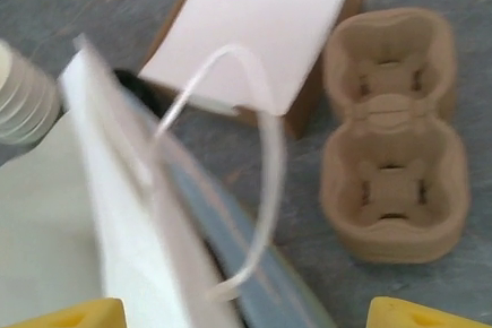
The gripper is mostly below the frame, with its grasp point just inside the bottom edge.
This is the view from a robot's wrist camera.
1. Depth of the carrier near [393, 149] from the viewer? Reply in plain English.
The depth of the carrier near [393, 149] is 365 millimetres.
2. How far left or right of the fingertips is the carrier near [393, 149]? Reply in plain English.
The left/right gap between the gripper fingers and the carrier near [393, 149] measures 122 millimetres to the right.
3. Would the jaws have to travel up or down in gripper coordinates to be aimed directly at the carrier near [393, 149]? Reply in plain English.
For pointing at the carrier near [393, 149], the required vertical shift in the gripper frame is down.
